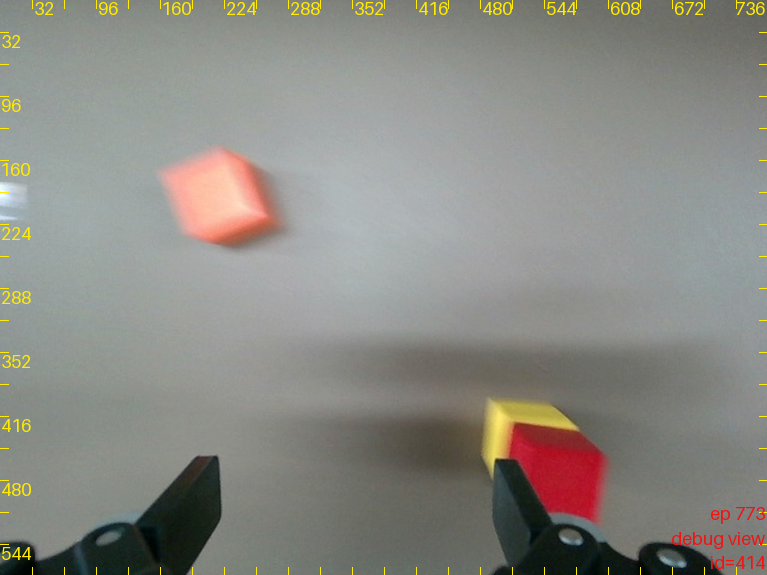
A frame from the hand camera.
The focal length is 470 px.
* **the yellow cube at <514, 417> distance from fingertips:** 201 millimeters
